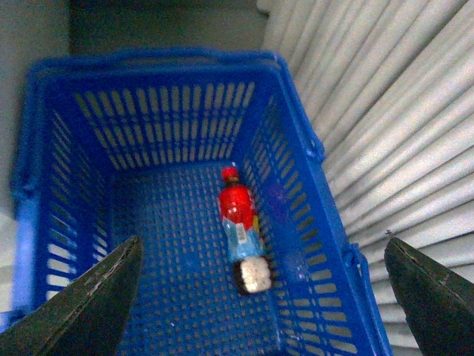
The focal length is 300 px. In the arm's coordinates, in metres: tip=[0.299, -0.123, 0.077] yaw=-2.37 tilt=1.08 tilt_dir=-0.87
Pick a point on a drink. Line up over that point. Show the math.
Drink: at (238, 215)
Spot straight below the gripper: (199, 334)
Offset right in the picture: about 0.052 m
Offset up in the picture: about 0.190 m
Picture right, in the arm's axes = (cos(yaw), sin(yaw)) = (cos(-2.37), sin(-2.37)) = (-0.717, -0.697)
Picture up, in the arm's axes = (-sin(yaw), cos(yaw)) = (0.697, -0.717)
Move = offset right * picture right + offset up * picture up = 0.052 * (-0.717, -0.697) + 0.190 * (0.697, -0.717) = (0.095, -0.172) m
Target = tip + move = (0.299, -0.123) + (0.095, -0.172) = (0.394, -0.295) m
Length of the move = sqrt(0.095^2 + (-0.172)^2) = 0.196 m
Lined up before the move (within 0.02 m)? 0.196 >= 0.02, so no
